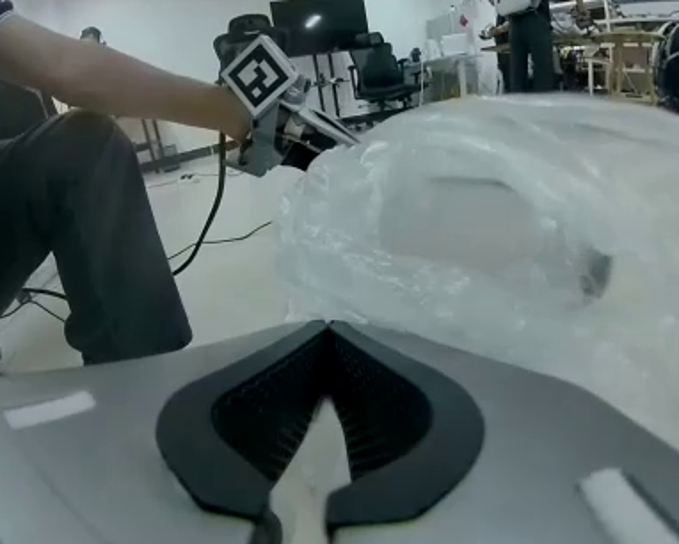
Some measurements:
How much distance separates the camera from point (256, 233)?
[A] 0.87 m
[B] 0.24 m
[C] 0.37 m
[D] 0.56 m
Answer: A
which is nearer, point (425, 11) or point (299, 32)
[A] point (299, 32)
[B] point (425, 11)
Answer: A
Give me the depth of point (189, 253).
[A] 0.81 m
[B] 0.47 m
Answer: A
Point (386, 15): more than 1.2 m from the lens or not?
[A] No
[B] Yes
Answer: B
